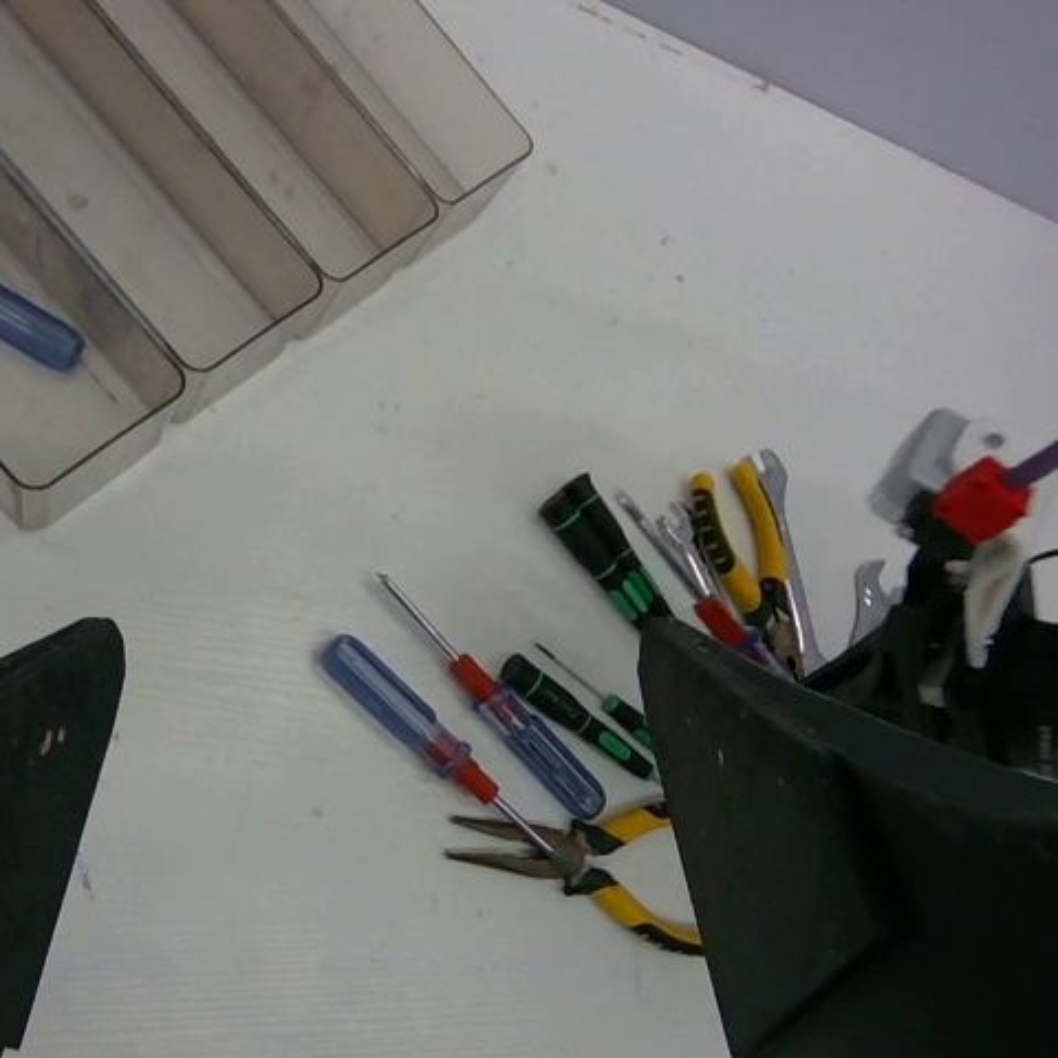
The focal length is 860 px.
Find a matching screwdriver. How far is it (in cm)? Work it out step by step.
Pixel: (534, 743)
Edge pixels: (380, 573), (596, 812)
Span in pixels = √((596 - 380)² + (812 - 573)²) = 322 px
True span ≈ 15.4 cm
Distance = focal length · true span / span in pixels = 860 · 15.4 / 322 = 41.1 cm
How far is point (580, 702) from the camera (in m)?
0.44
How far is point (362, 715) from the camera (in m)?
0.39
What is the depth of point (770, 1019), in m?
0.10
